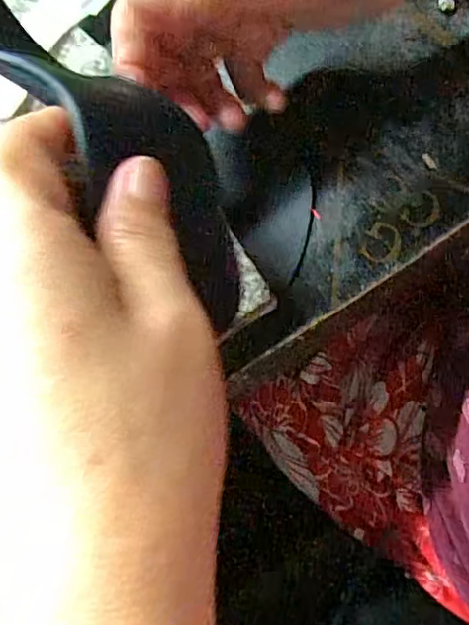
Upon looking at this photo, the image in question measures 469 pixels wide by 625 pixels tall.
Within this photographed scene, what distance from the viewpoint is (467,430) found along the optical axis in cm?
33.5

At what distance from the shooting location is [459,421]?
34.3 cm

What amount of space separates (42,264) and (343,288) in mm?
165

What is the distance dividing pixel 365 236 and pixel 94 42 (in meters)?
0.168

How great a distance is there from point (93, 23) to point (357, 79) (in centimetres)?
14.1

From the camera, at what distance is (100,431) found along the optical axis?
128mm

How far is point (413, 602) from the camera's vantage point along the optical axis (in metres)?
0.453

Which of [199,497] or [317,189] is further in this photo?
[317,189]

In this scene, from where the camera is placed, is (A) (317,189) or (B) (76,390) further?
(A) (317,189)

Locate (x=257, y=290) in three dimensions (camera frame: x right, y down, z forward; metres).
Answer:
(0.011, -0.011, 0.255)

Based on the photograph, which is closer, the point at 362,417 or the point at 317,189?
the point at 317,189

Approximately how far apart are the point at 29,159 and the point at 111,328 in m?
0.049

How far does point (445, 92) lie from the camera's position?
0.899 ft

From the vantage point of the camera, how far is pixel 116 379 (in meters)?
0.130

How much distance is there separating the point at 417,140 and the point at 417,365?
0.181 metres

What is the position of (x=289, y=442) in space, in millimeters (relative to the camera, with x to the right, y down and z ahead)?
(47, 102, 505)

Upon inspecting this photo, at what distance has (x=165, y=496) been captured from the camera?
13.1 cm

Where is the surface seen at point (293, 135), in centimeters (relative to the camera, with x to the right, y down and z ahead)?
(2.9, -8.7, 28.2)

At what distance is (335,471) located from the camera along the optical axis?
461 mm

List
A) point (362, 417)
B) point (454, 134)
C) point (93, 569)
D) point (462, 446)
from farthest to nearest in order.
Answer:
point (362, 417) → point (462, 446) → point (454, 134) → point (93, 569)

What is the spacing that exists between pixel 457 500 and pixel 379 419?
0.068 m

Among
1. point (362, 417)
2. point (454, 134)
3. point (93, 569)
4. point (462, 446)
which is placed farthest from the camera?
point (362, 417)

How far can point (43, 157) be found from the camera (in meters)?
0.153
